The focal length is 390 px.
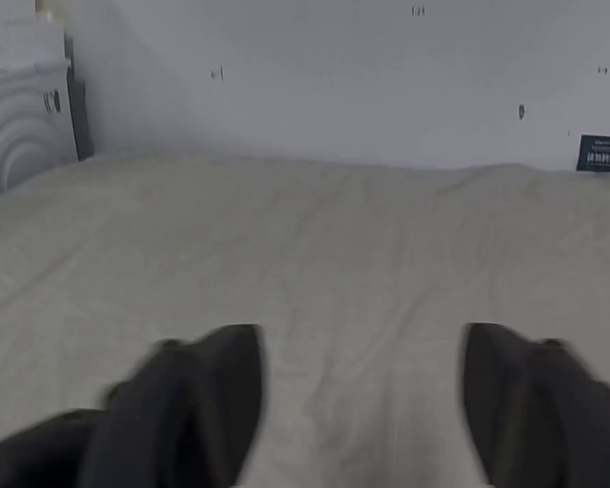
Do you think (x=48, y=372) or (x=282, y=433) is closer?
(x=282, y=433)

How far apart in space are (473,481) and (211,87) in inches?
49.49

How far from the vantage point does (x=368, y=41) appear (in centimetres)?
101.5

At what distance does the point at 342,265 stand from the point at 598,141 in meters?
1.000

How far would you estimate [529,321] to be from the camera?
48.5cm

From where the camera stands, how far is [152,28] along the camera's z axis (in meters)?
1.150

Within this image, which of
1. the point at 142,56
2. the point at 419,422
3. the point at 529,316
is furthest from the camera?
the point at 142,56

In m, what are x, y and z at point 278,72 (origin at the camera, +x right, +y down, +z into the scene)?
(-0.095, -0.529, 1.126)

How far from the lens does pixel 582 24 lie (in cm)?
81.5

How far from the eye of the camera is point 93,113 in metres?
1.373

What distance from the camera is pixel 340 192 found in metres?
0.930

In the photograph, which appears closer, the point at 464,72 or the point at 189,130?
the point at 464,72

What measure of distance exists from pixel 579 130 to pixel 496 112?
11.75 inches

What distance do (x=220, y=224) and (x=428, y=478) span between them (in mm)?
610

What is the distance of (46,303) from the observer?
55.0 centimetres

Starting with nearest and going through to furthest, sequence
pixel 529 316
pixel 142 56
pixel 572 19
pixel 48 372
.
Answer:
pixel 48 372
pixel 529 316
pixel 572 19
pixel 142 56

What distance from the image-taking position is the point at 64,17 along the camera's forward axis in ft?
3.960

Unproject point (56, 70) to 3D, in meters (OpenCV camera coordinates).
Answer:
(-0.927, -0.560, 1.131)

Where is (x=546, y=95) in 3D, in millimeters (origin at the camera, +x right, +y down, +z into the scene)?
(737, -428, 955)

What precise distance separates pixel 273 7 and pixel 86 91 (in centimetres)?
86.1

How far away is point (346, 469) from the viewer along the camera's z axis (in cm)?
34.6

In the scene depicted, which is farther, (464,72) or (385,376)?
(464,72)

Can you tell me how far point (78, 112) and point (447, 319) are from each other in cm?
156.6
